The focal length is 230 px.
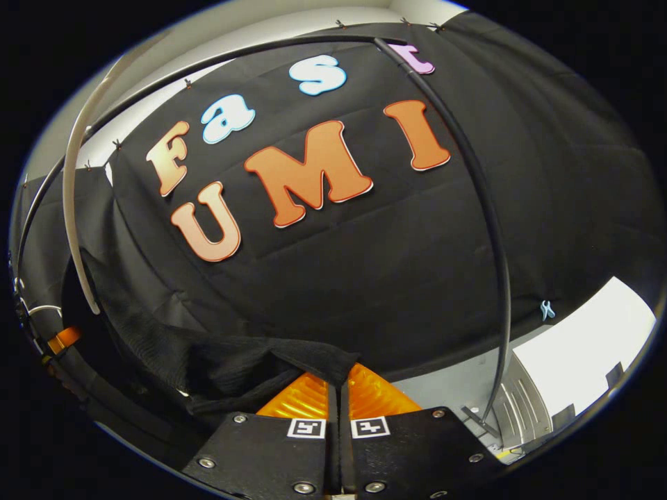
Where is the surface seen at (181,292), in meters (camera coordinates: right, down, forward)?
(-0.721, 0.221, 0.853)

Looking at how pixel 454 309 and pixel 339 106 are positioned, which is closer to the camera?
pixel 339 106

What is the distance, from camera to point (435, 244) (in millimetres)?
790

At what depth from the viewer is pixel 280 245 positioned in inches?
32.76

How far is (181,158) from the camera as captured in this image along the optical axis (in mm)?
764

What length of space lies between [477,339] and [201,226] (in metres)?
1.524

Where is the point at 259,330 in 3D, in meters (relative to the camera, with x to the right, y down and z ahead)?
(-0.368, 0.453, 0.987)

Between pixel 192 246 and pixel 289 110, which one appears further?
pixel 192 246

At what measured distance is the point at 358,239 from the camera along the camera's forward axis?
2.640 ft

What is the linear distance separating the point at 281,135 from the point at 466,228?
82.3cm

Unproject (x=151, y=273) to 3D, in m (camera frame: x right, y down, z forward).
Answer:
(-0.900, 0.123, 0.815)

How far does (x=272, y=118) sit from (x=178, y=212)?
24.23 inches

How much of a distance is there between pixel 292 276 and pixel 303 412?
2.658ft

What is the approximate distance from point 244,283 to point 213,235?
0.270 metres

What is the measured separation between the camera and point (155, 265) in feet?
2.698

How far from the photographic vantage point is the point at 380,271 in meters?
0.837

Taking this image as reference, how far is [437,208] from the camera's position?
75.1cm

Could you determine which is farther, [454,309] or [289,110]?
[454,309]

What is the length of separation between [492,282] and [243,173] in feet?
3.924

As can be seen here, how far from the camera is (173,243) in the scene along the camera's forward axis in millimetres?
876

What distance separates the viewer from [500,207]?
2.380ft
